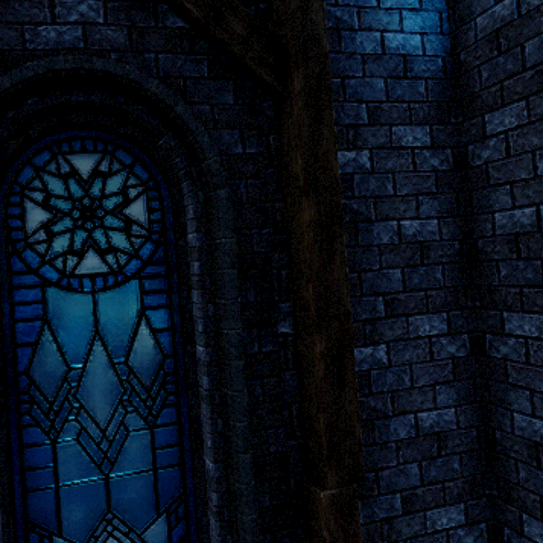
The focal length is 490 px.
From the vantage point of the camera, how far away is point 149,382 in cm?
363

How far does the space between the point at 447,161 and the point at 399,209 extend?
2.00 feet

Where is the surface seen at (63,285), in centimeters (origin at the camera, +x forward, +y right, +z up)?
(338, -154, -10)

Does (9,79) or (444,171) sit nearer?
(9,79)

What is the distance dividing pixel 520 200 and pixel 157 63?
2761 millimetres

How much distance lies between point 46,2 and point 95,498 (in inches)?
138

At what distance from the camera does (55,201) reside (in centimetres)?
336

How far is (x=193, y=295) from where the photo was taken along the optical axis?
3433 mm

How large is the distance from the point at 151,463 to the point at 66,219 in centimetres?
194

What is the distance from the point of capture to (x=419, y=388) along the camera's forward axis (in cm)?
407

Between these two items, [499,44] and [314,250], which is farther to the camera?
[499,44]

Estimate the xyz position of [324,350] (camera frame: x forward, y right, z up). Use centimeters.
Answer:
(327, 32, -51)

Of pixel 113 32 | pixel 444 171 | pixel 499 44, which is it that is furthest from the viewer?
pixel 444 171

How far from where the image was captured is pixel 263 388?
3.56m

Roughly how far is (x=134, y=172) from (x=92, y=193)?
0.37 meters

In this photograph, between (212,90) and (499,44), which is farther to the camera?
(499,44)

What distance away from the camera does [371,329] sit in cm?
391

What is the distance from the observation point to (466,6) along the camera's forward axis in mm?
4045

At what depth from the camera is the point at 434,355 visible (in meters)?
4.13

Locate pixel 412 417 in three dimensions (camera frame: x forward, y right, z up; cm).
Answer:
(405, 105, -112)

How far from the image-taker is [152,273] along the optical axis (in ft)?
12.0

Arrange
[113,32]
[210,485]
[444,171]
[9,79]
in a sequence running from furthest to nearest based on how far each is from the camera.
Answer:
[444,171]
[210,485]
[113,32]
[9,79]

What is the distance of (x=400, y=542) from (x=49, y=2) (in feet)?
15.3
